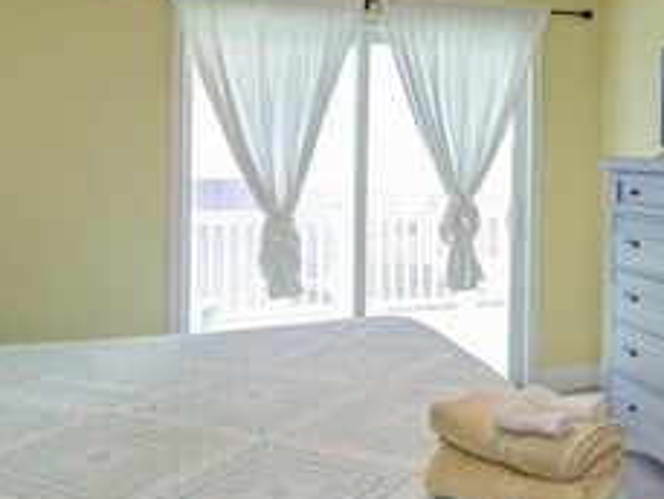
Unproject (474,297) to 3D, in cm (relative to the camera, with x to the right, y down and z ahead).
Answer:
(88, 28, 464)

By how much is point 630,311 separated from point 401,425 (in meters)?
1.73

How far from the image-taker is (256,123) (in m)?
4.01

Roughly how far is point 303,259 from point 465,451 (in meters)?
2.55

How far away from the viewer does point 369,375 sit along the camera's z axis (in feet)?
8.04

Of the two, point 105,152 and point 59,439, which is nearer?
point 59,439

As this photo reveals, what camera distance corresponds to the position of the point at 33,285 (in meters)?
4.05

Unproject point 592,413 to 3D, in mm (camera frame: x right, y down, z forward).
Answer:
(562, 348, 1618)

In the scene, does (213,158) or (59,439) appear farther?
(213,158)

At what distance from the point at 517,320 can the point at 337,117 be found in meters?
1.57

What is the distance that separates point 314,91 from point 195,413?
2.17m

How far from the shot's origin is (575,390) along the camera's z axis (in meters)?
4.55

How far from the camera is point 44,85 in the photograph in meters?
3.95

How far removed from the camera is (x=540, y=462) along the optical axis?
150cm

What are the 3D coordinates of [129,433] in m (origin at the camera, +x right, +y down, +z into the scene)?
(-0.46, 0.43, 2.13)

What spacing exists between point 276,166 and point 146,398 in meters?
1.87

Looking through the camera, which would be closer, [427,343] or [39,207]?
[427,343]

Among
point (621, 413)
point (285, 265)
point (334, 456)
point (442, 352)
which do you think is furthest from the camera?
point (285, 265)

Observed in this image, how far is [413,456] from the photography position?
6.08 ft

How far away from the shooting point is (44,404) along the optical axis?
7.81 ft

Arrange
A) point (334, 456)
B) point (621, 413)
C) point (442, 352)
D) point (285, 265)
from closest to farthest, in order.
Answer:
point (334, 456) → point (442, 352) → point (621, 413) → point (285, 265)

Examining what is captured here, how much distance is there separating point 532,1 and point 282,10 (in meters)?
1.42

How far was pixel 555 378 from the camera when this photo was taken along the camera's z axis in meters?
4.50
